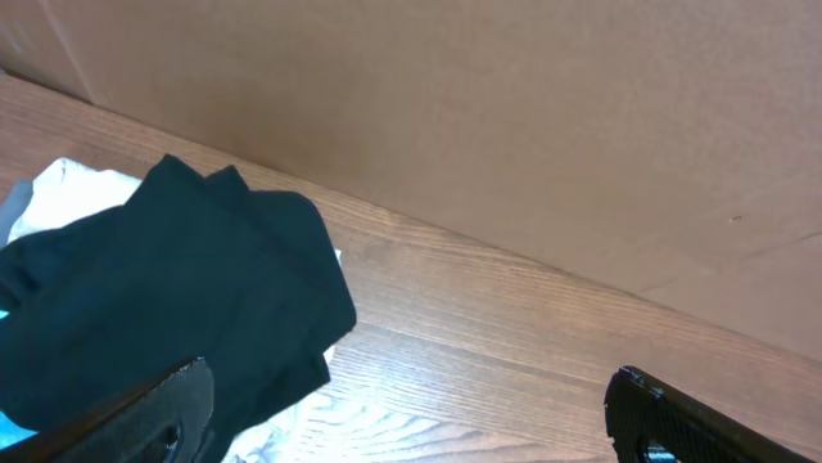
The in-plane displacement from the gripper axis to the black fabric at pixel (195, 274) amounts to 147 mm to the left and 78 mm down.
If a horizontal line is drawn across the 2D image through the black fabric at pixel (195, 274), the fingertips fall below it.
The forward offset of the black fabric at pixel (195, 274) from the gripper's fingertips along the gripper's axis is 170 mm.
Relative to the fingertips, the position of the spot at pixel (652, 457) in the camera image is lower.
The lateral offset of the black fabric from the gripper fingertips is 147 mm to the left.
